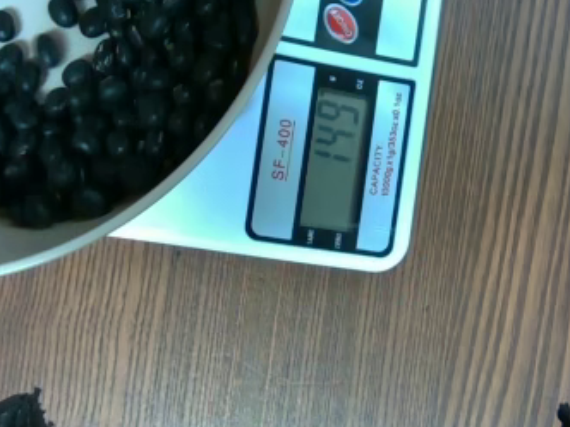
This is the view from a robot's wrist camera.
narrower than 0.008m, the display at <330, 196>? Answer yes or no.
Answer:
no
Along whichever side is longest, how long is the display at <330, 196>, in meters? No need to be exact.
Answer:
0.05m
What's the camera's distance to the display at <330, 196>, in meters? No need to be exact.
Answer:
0.20m
